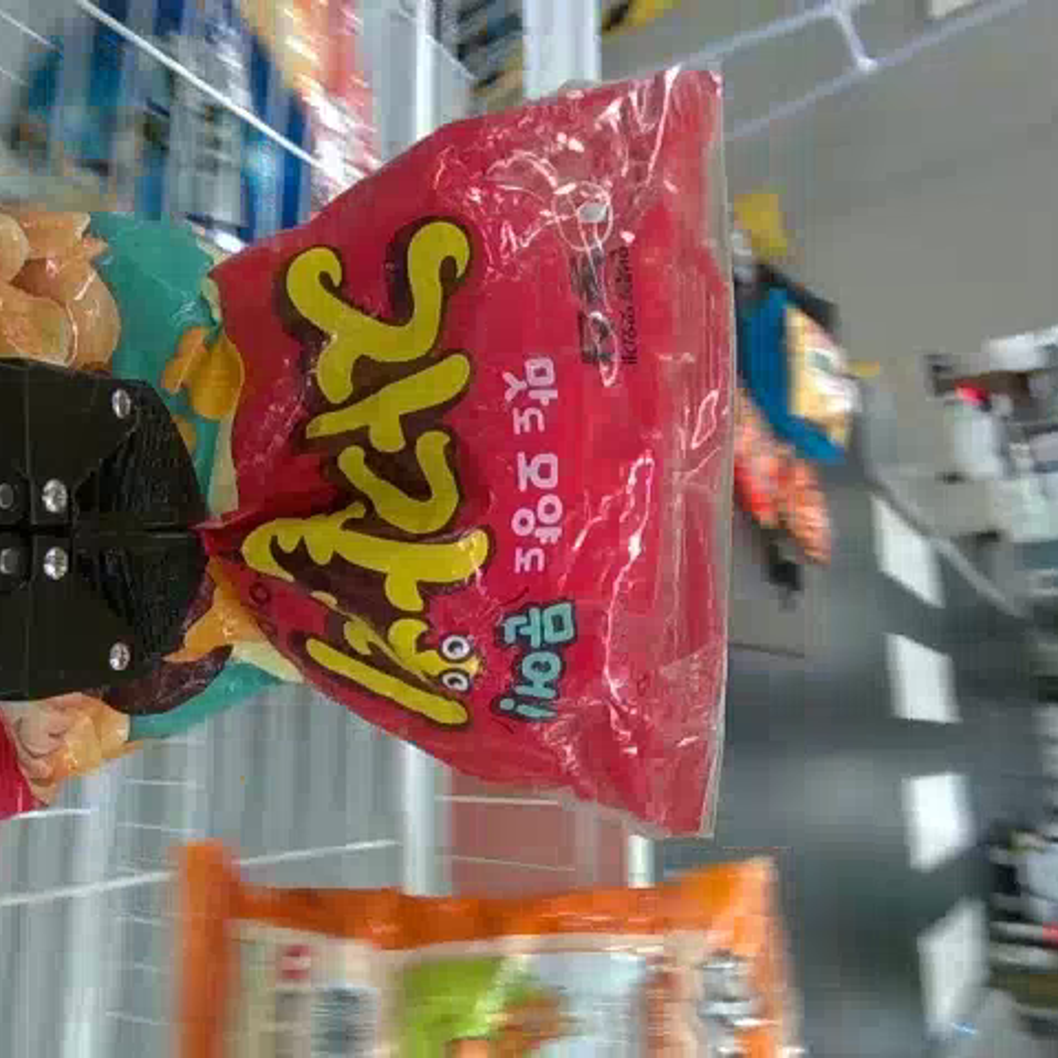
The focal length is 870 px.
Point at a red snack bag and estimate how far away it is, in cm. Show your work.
Location: (483, 417)
Edge pixels: (464, 771), (475, 120)
Size in pixels = √((475 − 464)² + (771 − 120)²) = 651 px
True size ≈ 13.1 cm
Distance from the camera = focal length × true size / size in pixels = 870 × 13.1 / 651 = 17.5 cm
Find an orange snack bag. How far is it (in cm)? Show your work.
Location: (666, 970)
Edge pixels: (181, 951), (779, 951)
Size in pixels = 779 − 181 = 598 px
True size ≈ 21.2 cm
Distance from the camera = focal length × true size / size in pixels = 870 × 21.2 / 598 = 30.8 cm
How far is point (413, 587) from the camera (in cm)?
16.5
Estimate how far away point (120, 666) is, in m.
0.152
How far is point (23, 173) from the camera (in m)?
0.452
